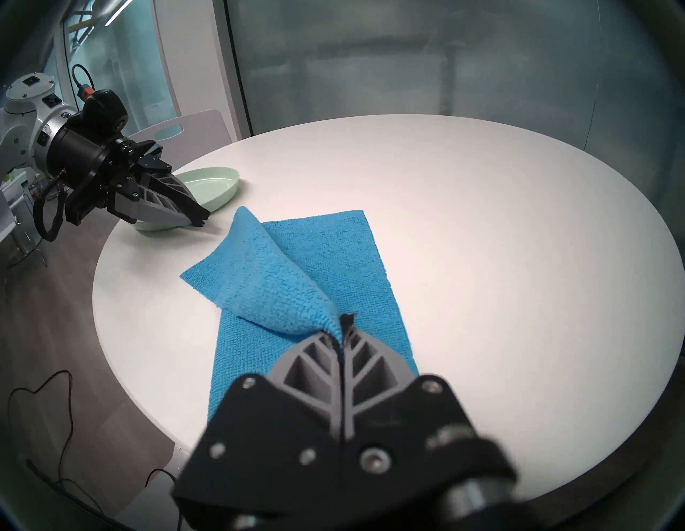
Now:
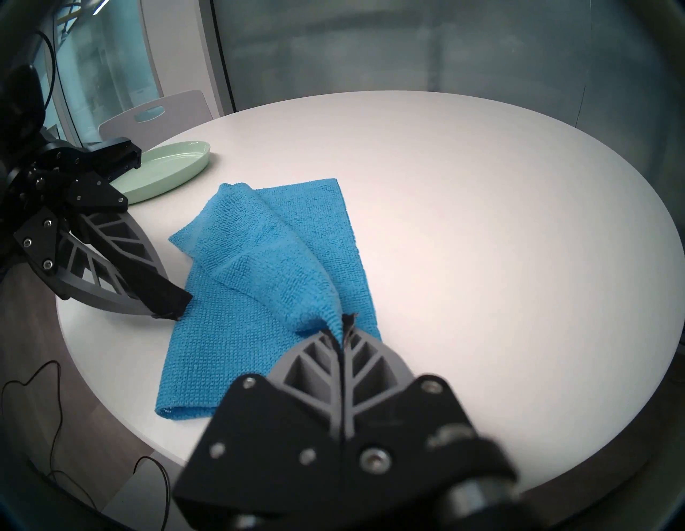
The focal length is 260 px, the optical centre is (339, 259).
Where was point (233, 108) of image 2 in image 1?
[251, 131]
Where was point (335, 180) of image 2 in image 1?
[361, 212]
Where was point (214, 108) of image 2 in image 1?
[232, 130]
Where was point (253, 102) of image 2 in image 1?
[271, 125]
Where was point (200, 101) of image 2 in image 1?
[218, 122]
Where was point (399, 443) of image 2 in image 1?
on the gripper
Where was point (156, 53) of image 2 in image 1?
[172, 71]
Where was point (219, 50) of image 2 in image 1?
[235, 70]
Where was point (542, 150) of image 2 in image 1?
[554, 177]
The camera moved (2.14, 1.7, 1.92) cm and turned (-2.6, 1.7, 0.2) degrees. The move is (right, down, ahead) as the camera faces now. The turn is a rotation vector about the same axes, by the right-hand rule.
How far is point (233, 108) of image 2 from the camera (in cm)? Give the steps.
In image 1: (251, 131)
Lens distortion: too large to triangulate
Depth by eye ≈ 119.9 cm
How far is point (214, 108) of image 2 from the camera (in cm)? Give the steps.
In image 1: (232, 130)
Lens distortion: too large to triangulate
Depth by eye ≈ 115.8 cm
